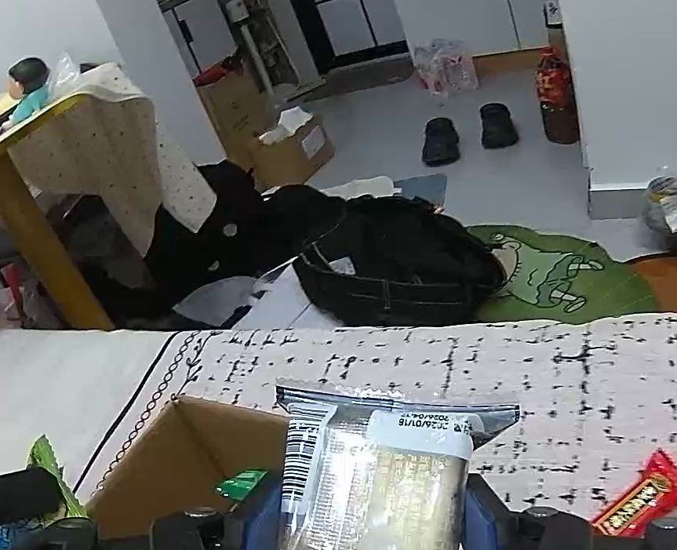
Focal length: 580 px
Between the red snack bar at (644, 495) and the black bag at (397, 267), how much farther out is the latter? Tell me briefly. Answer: 845mm behind.
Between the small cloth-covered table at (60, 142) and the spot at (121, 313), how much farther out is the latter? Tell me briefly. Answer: 334mm behind.
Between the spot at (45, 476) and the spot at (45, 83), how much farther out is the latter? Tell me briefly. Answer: 635mm behind.
